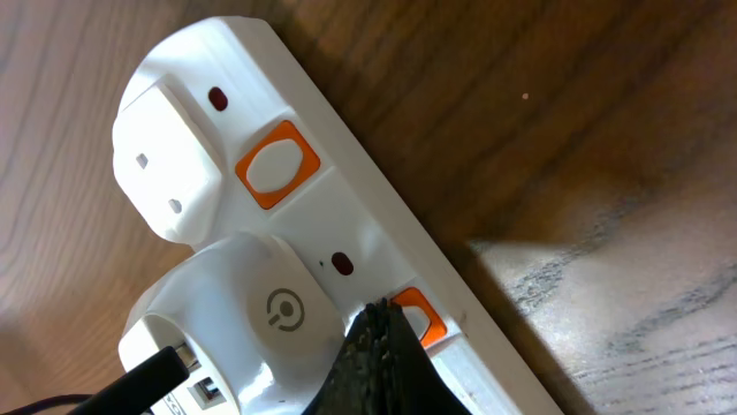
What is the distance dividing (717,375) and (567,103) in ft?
0.240

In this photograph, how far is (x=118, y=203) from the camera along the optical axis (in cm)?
19.4

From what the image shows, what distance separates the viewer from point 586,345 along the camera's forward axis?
0.099 m

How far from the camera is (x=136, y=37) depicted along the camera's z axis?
0.470 feet

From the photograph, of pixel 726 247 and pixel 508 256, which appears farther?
pixel 508 256

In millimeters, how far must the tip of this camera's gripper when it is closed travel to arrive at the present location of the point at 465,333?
27

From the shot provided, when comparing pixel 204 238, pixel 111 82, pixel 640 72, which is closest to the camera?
pixel 640 72

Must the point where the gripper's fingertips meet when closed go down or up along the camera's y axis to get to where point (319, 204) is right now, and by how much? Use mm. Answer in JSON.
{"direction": "up", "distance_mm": 35}

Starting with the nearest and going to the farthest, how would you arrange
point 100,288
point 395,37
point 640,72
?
point 640,72 → point 395,37 → point 100,288

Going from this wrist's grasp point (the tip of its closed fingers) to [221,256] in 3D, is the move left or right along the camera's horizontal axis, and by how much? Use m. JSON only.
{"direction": "left", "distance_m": 0.031}

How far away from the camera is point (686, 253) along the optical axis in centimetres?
8.2

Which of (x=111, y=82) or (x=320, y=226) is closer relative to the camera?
(x=320, y=226)

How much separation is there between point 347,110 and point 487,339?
7.6cm

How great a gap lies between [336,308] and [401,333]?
0.083 feet

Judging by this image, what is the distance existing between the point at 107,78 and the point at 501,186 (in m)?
0.169

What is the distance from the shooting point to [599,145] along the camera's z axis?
8.2 cm

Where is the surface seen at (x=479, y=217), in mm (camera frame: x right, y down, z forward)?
(31, 3, 101)

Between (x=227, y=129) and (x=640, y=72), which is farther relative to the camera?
(x=227, y=129)

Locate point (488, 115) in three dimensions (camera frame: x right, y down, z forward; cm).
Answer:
(3.0, -2.2, 9.1)

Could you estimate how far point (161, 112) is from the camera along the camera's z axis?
0.341 feet

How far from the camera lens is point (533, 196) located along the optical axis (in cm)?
9.3

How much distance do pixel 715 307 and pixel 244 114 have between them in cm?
12.1

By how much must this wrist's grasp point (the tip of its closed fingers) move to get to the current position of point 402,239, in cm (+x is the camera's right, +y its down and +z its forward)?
(1.0, -2.6, 0.4)

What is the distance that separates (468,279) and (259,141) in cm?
7.0

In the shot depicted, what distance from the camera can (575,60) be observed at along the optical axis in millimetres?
79

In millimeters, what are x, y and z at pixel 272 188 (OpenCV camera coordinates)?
(-25, -5, 100)

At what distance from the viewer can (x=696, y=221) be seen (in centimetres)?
8.0
